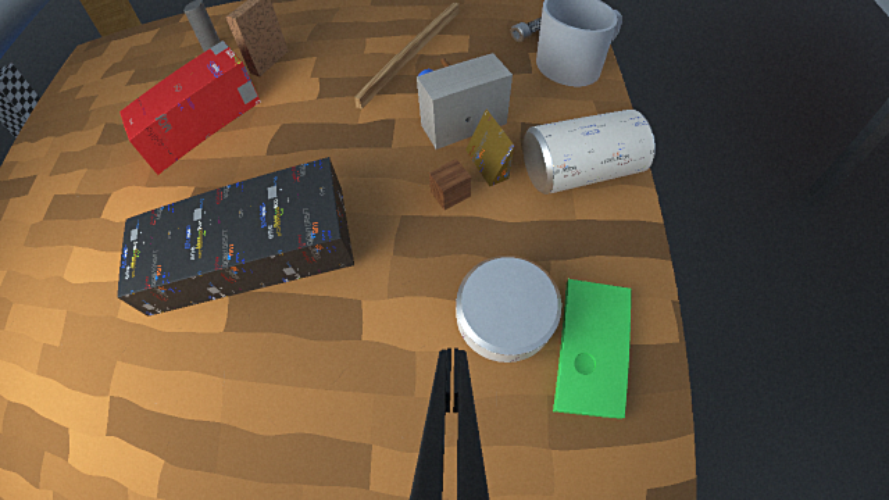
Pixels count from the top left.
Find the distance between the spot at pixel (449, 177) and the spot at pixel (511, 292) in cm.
~12.5 centimeters
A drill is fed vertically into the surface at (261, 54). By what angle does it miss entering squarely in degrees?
~90°
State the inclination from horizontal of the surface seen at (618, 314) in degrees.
~0°
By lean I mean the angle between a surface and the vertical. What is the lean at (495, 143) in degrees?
~23°
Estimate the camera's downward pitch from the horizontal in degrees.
~63°
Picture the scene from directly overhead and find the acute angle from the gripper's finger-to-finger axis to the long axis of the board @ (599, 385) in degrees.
~81°
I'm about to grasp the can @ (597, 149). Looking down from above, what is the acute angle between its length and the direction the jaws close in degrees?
~17°
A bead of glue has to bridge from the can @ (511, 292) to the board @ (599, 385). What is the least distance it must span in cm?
~0.8 centimeters
